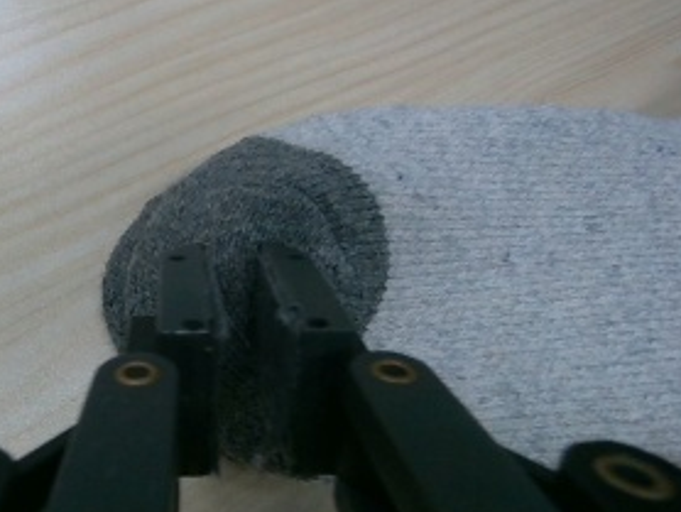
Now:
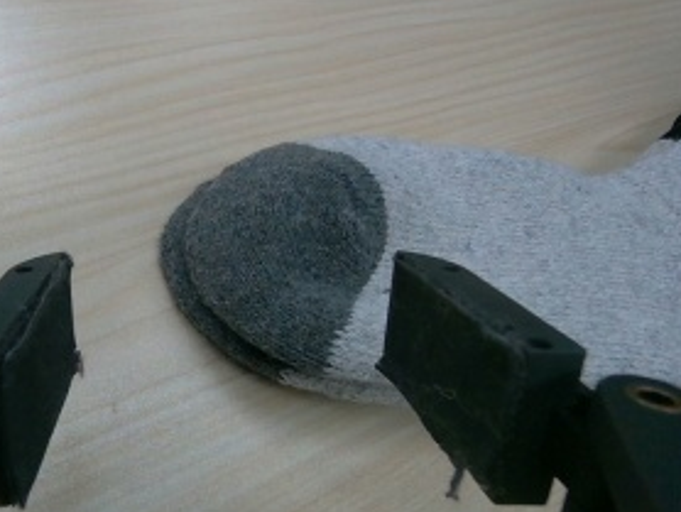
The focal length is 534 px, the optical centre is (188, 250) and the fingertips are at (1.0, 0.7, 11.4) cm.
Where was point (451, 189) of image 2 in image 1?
[484, 173]
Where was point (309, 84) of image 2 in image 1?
[292, 30]
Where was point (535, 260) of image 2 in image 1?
[601, 269]
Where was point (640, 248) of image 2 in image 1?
out of view
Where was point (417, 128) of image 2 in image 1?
[434, 70]
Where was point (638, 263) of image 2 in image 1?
out of view
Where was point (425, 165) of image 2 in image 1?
[445, 141]
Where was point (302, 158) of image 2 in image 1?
[264, 171]
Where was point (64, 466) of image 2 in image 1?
out of view
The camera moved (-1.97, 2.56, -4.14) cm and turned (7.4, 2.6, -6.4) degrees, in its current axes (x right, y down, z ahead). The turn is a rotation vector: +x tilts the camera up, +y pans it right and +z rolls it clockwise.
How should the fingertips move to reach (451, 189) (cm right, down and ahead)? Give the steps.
Same point in image 1: (484, 173)
Lens distortion: small
With the camera's turn undone = (484, 173) rotated by (-7.4, -2.6, 6.4) degrees = (454, 274)
Disparity in y = 274 - 189 = 85 px
Pixels from centre = 274 - 250 = 24 px
Depth = (focal length * move down - pixels from centre * move ahead) / disparity = (534 * 2.56 - 24 * (-4.14)) / 85 = (1367.04 - (-99.36)) / 85 = 1466.4 / 85 = 17.3 cm
Right of the camera = (x - centre x) * depth / focal length = (451 - 188) * 17.3 / 534 = 8.5 cm
Down from the camera = (y - centre y) * depth / focal length = (189 - 250) * 17.3 / 534 = -2.0 cm
From the fingertips = (right, down, depth) - fingertips = (8.5, -2.0, 17.3) - (1.0, 0.7, 11.4) = (7.5, -2.7, 5.9) cm
Between the fingers? no
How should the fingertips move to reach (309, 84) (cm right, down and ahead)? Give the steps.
Same point in image 1: (292, 30)
Lens distortion: small
With the camera's turn undone = (292, 30) rotated by (-7.4, -2.6, 6.4) degrees = (282, 119)
Disparity in y = 119 - 84 = 35 px
Pixels from centre = 119 - 250 = -131 px
Depth = (focal length * move down - pixels from centre * move ahead) / disparity = (534 * 2.56 - (-131) * (-4.14)) / 35 = (1367.04 - 542.34) / 35 = 824.7 / 35 = 23.6 cm
Right of the camera = (x - centre x) * depth / focal length = (309 - 188) * 23.6 / 534 = 5.3 cm
Down from the camera = (y - centre y) * depth / focal length = (84 - 250) * 23.6 / 534 = -7.3 cm
From the fingertips = (right, down, depth) - fingertips = (5.3, -7.3, 23.6) - (1.0, 0.7, 11.4) = (4.3, -8.0, 12.2) cm
Between the fingers? no
